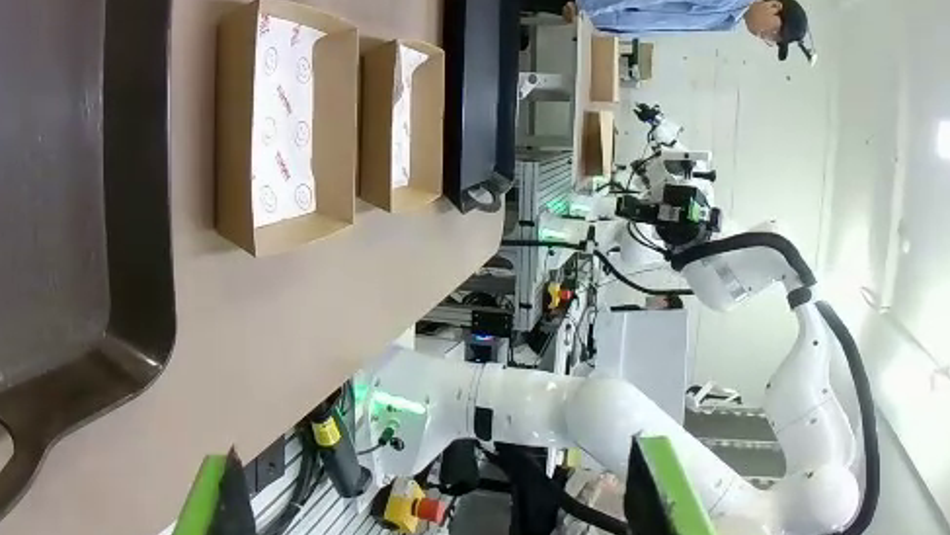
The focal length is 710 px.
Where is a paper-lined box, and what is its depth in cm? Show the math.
Location: (326, 77)
Edges: (287, 2), (287, 248)
Span in pixels = 248 - 2 = 246 px
Physical span ≈ 15.5 cm
Depth = focal length · physical span / span in pixels = 710 · 15.5 / 246 = 44.7 cm
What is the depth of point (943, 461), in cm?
265.3
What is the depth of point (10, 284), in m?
0.247
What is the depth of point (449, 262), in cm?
88.2
